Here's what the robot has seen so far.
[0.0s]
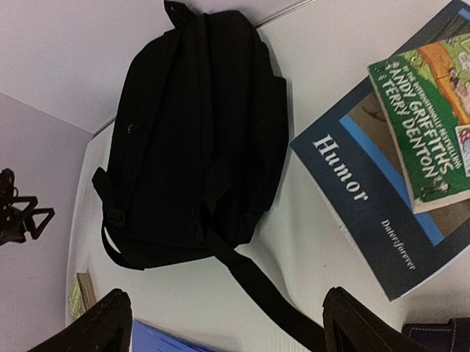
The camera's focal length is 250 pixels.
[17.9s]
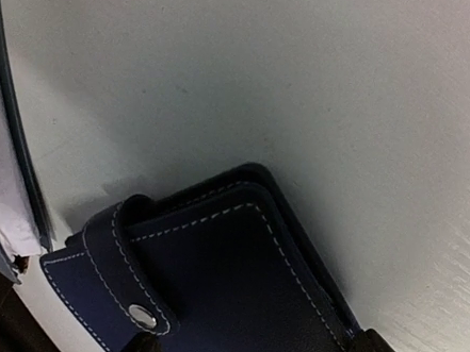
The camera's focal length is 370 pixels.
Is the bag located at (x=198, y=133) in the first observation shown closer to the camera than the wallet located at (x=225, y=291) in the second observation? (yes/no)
No
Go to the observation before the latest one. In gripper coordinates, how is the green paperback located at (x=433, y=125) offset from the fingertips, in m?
Right 0.147 m; up 0.058 m; forward 0.082 m
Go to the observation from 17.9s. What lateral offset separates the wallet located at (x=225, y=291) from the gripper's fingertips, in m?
Left 0.011 m
